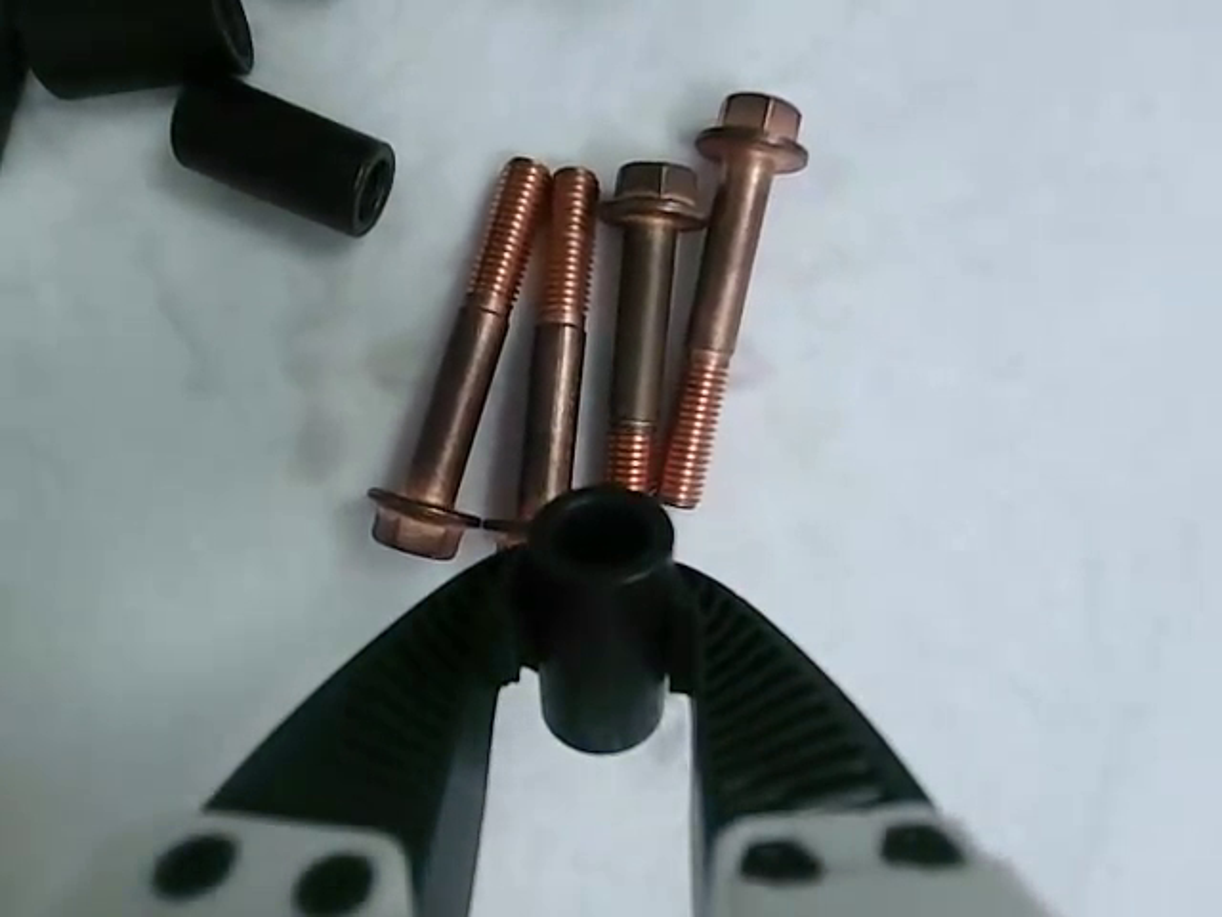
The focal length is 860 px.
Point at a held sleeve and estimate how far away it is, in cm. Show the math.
Location: (602, 619)
Opposite edges: (530, 634), (680, 604)
Size in the image = sqrt((680 - 530)^2 + (634 - 604)^2) = 153 px
Real size ≈ 2.3 cm
Depth = focal length * real size / size in the image = 860 * 2.3 / 153 = 12.9 cm
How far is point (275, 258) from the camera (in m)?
0.16
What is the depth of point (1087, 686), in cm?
16.8
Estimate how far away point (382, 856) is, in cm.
7.5
